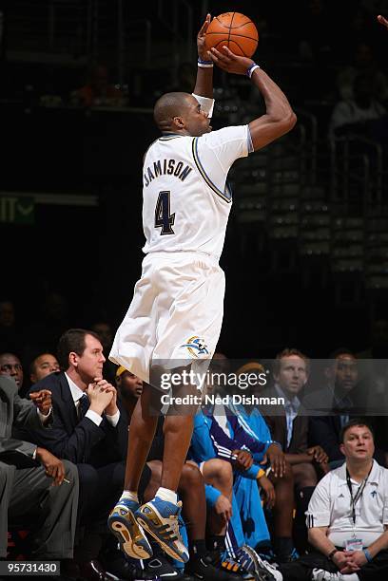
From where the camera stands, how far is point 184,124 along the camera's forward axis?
1231 centimetres

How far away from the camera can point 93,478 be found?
1451cm

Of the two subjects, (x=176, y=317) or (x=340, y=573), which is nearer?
(x=176, y=317)

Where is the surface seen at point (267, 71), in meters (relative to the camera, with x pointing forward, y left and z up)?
(28.13, -0.99, 2.93)

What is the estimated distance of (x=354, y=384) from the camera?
16.4 meters

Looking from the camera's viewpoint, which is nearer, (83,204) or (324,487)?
(324,487)

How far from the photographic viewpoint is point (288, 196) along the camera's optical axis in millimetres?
24763

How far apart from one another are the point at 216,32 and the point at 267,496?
4.68 m

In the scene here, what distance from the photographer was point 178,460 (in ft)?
38.2

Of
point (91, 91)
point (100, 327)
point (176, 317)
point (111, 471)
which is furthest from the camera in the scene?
point (91, 91)

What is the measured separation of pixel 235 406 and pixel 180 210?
12.4 feet

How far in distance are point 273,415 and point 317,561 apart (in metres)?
1.17

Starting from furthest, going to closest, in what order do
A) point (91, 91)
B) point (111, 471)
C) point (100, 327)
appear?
1. point (91, 91)
2. point (100, 327)
3. point (111, 471)

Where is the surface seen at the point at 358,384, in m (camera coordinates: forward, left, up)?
(16.46, -1.29, -0.74)

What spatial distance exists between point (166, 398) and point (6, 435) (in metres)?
2.56

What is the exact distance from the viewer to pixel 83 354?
1502cm

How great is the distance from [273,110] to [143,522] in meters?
2.42

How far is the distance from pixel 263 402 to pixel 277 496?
833 millimetres

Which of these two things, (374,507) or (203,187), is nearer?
(203,187)

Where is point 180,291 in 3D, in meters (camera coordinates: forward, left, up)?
(11.83, 0.08, -0.01)

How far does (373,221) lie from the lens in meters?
25.7

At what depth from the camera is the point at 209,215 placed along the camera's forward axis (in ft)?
39.4

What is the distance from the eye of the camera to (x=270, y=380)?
614 inches
